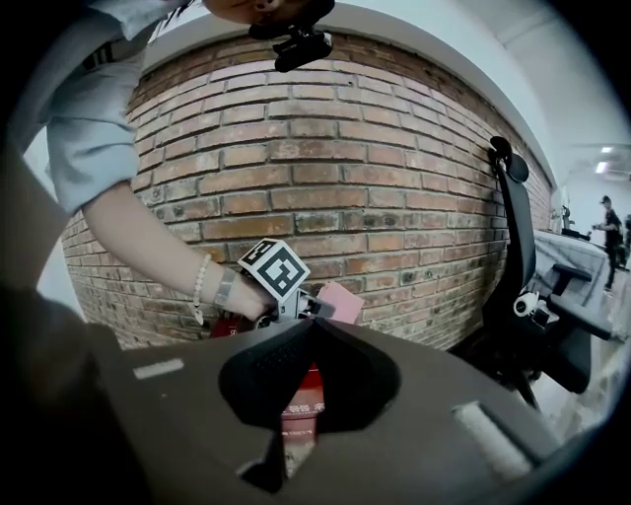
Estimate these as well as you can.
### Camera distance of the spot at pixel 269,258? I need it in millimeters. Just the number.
194

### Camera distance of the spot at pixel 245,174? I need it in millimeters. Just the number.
316

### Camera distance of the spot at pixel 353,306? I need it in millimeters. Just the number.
313

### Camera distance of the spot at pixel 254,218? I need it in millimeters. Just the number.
341

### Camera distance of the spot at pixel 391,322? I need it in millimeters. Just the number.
463

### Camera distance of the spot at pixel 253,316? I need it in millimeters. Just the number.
207

